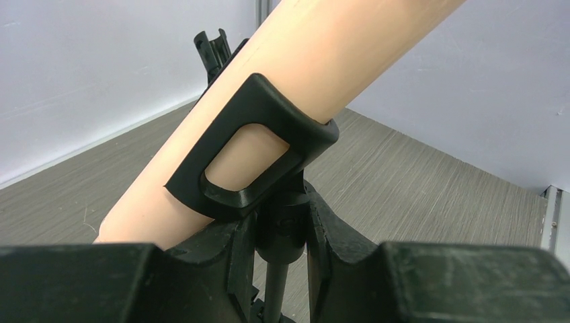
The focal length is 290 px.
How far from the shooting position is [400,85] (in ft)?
2.042

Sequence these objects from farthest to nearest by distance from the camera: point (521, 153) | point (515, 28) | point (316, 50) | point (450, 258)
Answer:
point (521, 153)
point (515, 28)
point (316, 50)
point (450, 258)

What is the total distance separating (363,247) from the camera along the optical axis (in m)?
0.078

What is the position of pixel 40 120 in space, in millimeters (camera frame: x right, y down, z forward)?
(-417, -73, 490)

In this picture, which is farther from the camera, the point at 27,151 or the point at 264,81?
the point at 27,151

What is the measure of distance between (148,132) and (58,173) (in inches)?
6.57

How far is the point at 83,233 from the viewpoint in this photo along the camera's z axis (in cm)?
41.1

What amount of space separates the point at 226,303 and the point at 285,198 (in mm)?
46

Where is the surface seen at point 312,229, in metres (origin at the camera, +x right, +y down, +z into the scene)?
(0.009, 0.023, 0.100)

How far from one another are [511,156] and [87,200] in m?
0.758

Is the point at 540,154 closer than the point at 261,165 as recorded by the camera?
No

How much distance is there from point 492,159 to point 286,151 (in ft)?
2.120

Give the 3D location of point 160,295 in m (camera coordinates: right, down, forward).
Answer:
(-0.017, 0.018, 0.040)

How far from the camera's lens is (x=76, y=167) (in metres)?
0.502

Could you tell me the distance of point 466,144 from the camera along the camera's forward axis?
0.594 m

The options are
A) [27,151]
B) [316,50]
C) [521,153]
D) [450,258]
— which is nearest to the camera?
[450,258]

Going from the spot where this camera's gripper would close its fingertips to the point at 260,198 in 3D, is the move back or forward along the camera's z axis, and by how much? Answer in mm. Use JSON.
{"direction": "back", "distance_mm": 61}

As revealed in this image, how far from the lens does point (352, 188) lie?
510 mm

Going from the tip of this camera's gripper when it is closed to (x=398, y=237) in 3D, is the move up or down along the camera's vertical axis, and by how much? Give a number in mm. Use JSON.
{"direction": "down", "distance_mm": 95}

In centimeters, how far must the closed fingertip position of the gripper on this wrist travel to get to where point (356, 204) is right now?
35.9

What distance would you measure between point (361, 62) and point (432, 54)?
0.583 m

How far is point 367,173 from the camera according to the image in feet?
1.769

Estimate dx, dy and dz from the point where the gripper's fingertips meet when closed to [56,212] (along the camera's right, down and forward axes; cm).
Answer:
(-34.2, 5.7, 28.4)

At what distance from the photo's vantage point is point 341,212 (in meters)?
0.470

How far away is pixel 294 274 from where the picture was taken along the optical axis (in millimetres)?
388

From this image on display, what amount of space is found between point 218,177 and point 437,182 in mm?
544

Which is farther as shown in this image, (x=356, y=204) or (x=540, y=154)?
(x=540, y=154)
